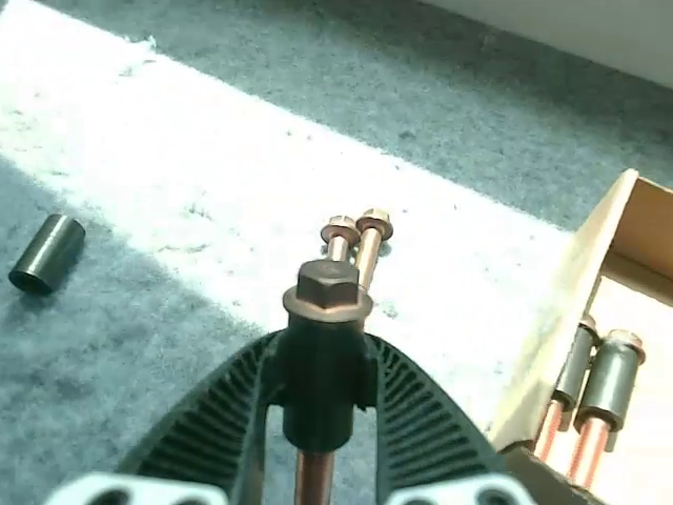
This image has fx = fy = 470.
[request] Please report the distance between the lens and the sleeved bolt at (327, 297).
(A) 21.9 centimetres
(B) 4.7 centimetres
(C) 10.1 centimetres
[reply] C
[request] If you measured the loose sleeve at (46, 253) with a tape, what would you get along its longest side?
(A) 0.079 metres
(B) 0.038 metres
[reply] B
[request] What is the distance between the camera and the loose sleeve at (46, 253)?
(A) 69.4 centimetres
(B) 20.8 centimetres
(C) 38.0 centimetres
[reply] B
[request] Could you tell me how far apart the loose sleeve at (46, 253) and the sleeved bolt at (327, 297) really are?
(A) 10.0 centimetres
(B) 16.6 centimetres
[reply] B
